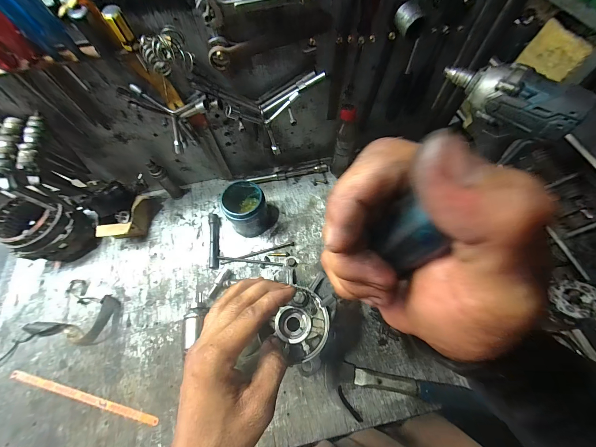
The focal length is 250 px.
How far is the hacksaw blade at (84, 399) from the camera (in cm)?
45.4
